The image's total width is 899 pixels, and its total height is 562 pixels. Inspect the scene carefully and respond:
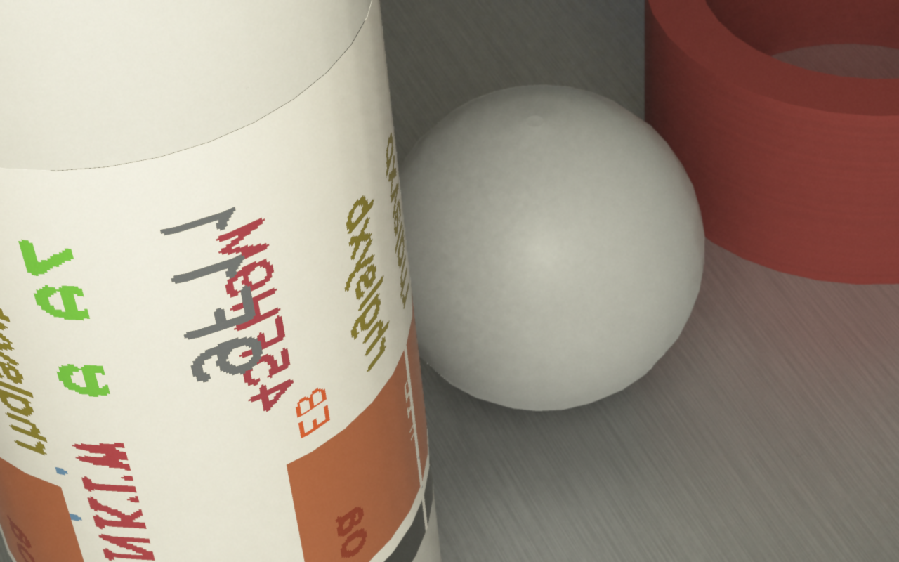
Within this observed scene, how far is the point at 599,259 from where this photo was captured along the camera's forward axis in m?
0.378

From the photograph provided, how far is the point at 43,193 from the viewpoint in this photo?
0.845 feet

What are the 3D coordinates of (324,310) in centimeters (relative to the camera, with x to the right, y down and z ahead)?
(-1.8, 0.4, 28.9)

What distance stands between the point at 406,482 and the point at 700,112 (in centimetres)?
13.9

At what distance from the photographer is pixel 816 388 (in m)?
0.422

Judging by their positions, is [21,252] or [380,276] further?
[380,276]

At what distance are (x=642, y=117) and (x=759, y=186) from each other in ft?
0.205

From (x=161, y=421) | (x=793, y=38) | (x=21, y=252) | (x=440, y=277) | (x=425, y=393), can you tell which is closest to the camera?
(x=21, y=252)

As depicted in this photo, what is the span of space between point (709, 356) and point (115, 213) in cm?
19.9

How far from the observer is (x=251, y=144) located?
261 mm

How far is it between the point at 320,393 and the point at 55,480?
0.042 meters

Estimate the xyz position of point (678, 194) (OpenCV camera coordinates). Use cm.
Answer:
(4.5, -1.7, 39.2)

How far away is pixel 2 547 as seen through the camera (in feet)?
1.329

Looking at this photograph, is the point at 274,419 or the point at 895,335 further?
the point at 895,335

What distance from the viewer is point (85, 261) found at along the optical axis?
0.266 metres

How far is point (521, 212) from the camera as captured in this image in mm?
377

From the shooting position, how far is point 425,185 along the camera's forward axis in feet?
1.276

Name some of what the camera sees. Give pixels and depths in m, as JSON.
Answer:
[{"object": "ball", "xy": [548, 246], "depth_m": 0.377}]
